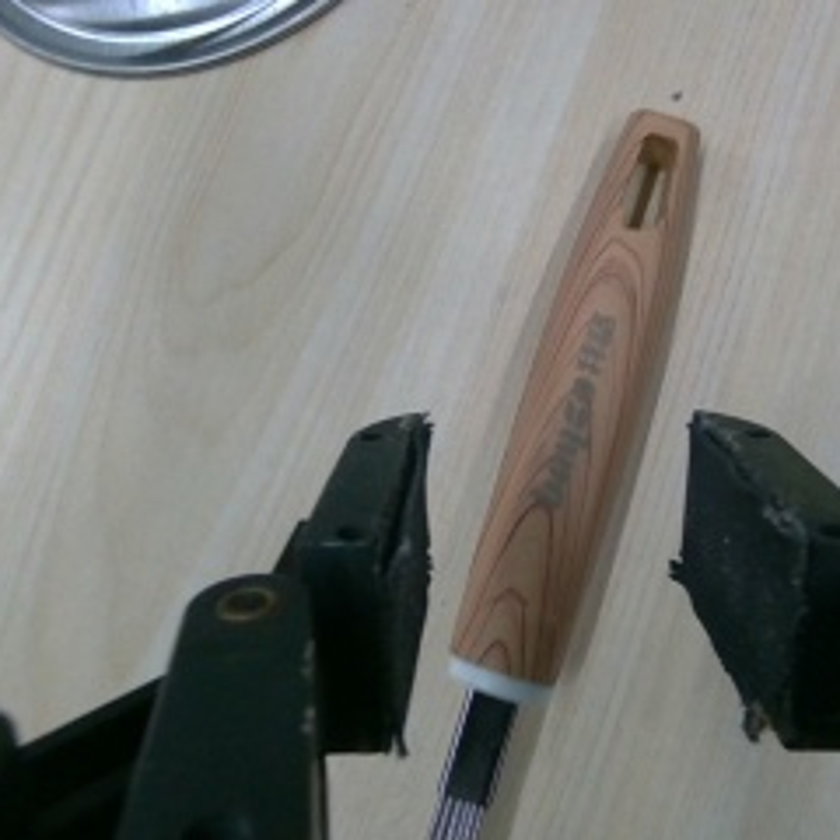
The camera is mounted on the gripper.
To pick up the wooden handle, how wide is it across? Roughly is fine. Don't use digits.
Two centimetres.
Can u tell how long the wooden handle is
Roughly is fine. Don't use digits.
Twelve centimetres.
